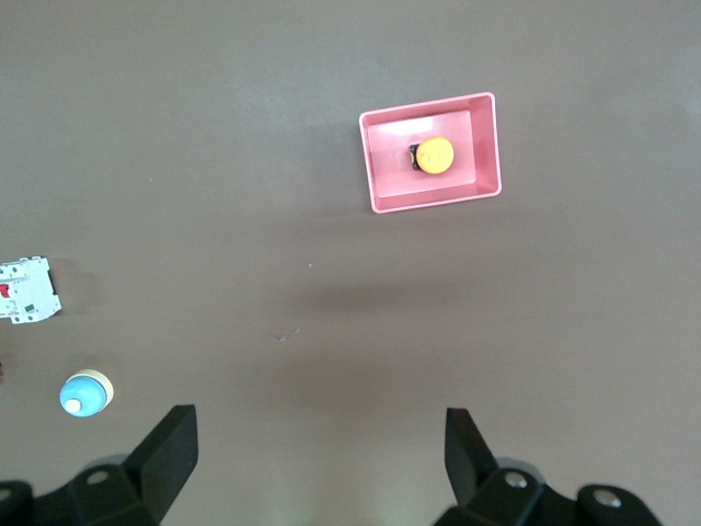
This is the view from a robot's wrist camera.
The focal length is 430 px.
I need the actual distance from pixel (71,424) to pixel (147,400), not the on-screen one. Give it in cm. Answer in a sentence.
The actual distance between pixel (71,424) and pixel (147,400) is close to 13 centimeters.
Check whether pixel (318,503) lies at a greater depth than pixel (208,176). Return a boolean.
True
From the camera, how far is pixel (71,424) in cm? Answer in a sentence.
Looking through the camera, pixel (71,424) is about 63 centimeters away.
Estimate depth: pixel (54,229). Give it in cm. Answer in a sentence.
The estimated depth of pixel (54,229) from the camera is 55 centimeters.
Report the point-to-point distance between pixel (54,229) and pixel (177,70). Give it in cm. Answer in a sentence.
As the crow flies, pixel (54,229) to pixel (177,70) is 27 centimeters.
Distance of pixel (177,70) from the lens in cm? Answer in a sentence.
The camera is separated from pixel (177,70) by 50 centimeters.
From this vantage point, how far off is pixel (498,494) in cm? Answer in a sentence.
Seen from the camera, pixel (498,494) lies at a depth of 10 centimeters.
